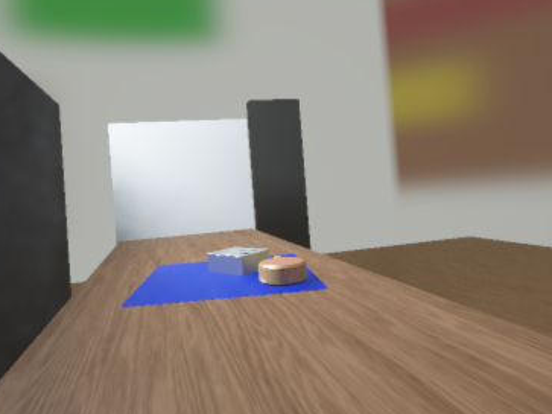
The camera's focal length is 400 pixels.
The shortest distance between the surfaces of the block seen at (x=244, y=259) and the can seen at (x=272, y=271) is 6 cm.
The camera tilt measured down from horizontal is 3 degrees.
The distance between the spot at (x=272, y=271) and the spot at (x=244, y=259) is 12 cm.
